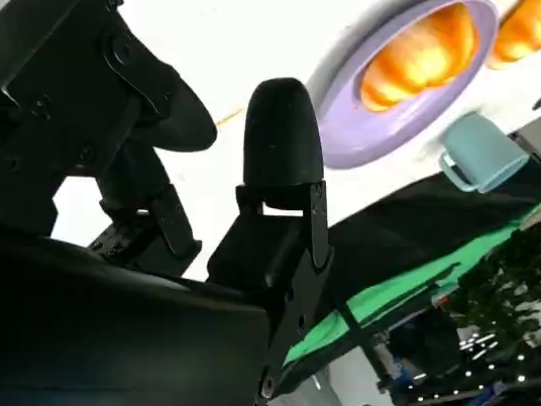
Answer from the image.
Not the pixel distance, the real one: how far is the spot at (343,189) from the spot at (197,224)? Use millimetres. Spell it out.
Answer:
two hundred twenty millimetres
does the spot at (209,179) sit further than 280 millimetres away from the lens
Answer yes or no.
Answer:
yes
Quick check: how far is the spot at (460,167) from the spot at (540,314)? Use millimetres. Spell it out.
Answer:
four thousand fifty-nine millimetres
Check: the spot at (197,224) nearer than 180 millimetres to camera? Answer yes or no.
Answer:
no
